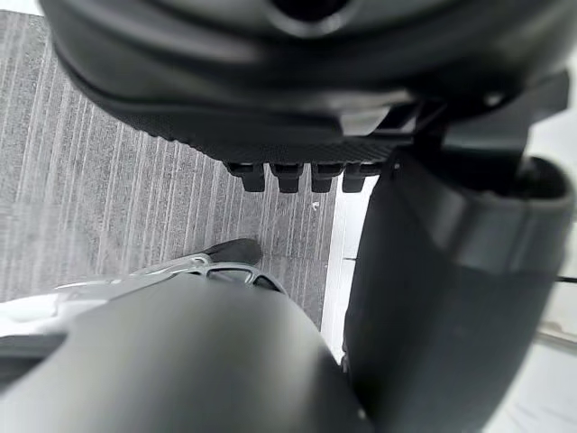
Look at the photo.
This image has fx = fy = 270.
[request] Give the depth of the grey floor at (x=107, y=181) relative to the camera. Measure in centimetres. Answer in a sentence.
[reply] The grey floor at (x=107, y=181) has a depth from the camera of 56.6 cm.
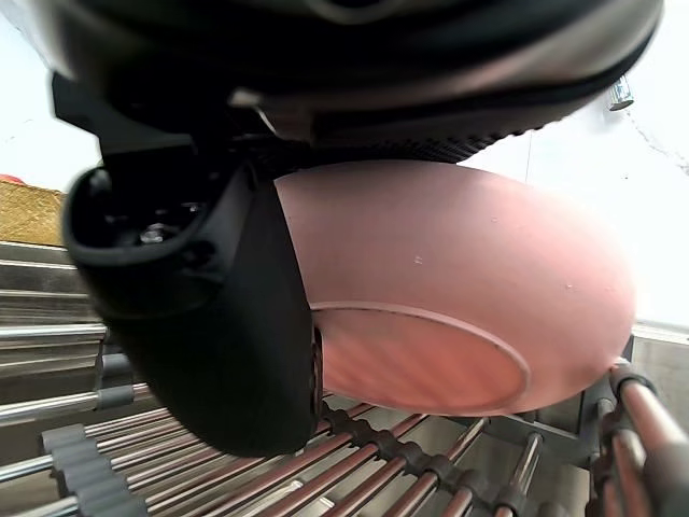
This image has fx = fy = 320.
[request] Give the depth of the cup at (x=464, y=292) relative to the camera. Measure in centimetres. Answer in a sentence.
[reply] The cup at (x=464, y=292) has a depth from the camera of 9.4 cm.
